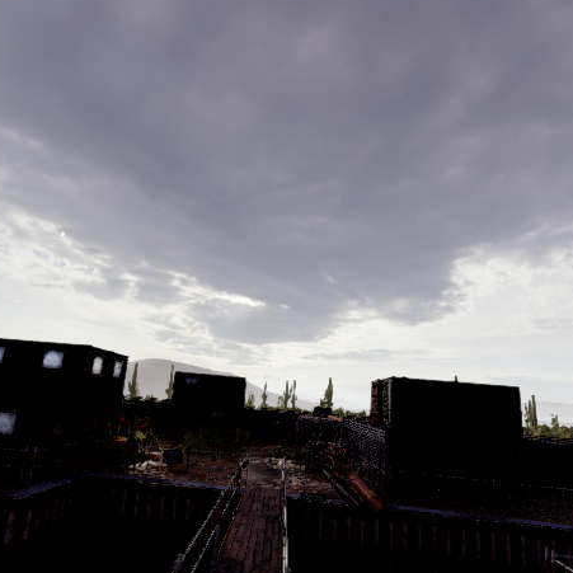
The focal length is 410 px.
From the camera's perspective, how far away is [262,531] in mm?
10886

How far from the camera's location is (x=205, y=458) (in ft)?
73.8

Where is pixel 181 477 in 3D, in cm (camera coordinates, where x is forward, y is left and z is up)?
(1663, 452, -820)

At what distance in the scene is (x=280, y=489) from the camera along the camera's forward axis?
53.6ft

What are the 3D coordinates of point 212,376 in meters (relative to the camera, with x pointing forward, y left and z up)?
(33.89, 6.39, -7.91)

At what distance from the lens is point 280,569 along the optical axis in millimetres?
8632

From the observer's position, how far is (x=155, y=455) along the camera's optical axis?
20.3 meters

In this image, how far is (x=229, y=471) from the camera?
767 inches

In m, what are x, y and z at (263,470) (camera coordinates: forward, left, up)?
(20.29, 1.23, -9.48)

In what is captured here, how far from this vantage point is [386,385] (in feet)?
75.3

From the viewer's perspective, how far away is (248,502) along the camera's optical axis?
13747 mm

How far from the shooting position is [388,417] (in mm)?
21997
